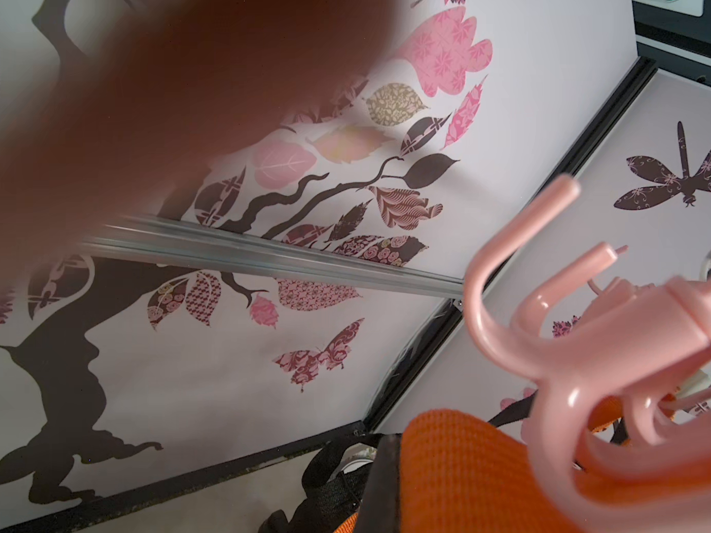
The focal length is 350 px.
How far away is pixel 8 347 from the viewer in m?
0.38

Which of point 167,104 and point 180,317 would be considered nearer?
point 167,104

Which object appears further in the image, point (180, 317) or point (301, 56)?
point (180, 317)

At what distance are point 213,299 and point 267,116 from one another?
0.23 m

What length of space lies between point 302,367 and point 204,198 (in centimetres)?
38.6

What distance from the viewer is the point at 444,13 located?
1.112 ft

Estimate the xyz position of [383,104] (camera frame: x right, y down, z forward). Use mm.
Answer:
(33, -169, 380)

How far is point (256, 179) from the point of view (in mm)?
373

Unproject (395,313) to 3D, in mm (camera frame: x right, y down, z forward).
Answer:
(87, 91, 715)

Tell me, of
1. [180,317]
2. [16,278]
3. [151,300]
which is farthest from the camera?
[180,317]

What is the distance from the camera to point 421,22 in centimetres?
33.5

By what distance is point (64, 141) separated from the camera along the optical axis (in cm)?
28.1

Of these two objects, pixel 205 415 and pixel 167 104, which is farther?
pixel 205 415

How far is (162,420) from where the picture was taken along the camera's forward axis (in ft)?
1.79

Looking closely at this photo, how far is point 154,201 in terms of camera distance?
13.41 inches

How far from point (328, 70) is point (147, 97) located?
149mm

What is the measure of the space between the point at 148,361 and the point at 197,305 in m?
0.09

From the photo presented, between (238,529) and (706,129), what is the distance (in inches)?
38.72

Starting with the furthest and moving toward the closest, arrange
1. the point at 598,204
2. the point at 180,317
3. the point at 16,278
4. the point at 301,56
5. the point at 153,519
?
the point at 598,204 > the point at 153,519 > the point at 180,317 > the point at 16,278 > the point at 301,56

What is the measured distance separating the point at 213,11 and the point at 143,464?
1.944 ft

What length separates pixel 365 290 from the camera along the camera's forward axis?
2.030ft

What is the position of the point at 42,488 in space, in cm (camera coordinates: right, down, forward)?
(-39.0, 26.2, 49.3)

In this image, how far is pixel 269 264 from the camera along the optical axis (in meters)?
0.42
